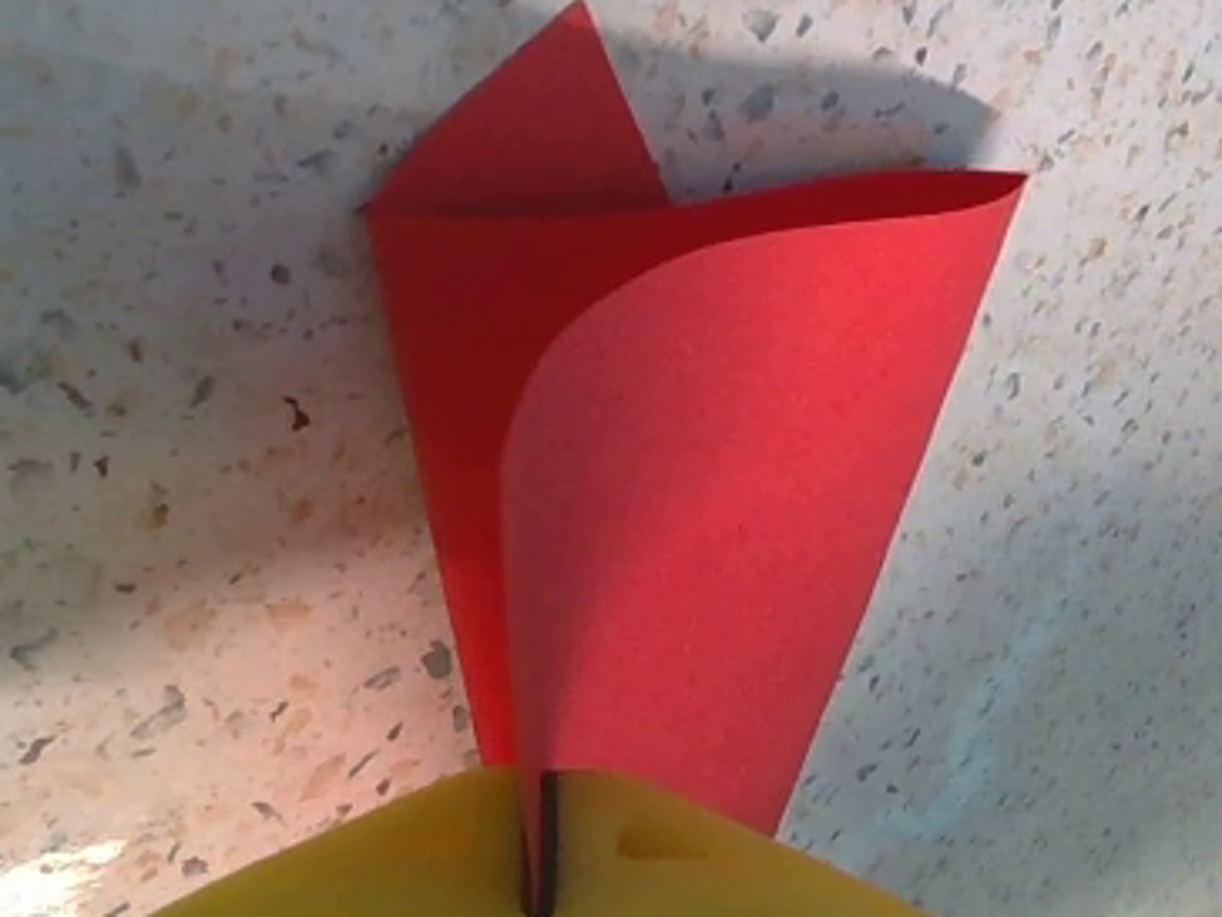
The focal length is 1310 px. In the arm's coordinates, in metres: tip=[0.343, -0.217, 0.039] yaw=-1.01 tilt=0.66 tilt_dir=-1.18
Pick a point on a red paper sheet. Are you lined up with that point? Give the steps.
Red paper sheet: pixel (669, 404)
Spot straight below the gripper: (342, 618)
Offset right in the image ≈ 0.035 m
Offset up in the image ≈ 0.009 m
Image right, in the arm's axes = (cos(yaw), sin(yaw)) = (cos(-1.01), sin(-1.01)) = (0.532, -0.847)
Image up, in the arm's axes = (-sin(yaw), cos(yaw)) = (0.847, 0.532)
Move = offset right * image right + offset up * image up = 0.035 * (0.532, -0.847) + 0.009 * (0.847, 0.532) = (0.026, -0.025) m
New position = tip + move = (0.343, -0.217) + (0.026, -0.025) = (0.369, -0.242) m
Distance to move = sqrt(0.026^2 + (-0.025)^2) = 0.036 m
Lined up (within 0.02 m)? 0.036 >= 0.02, so no
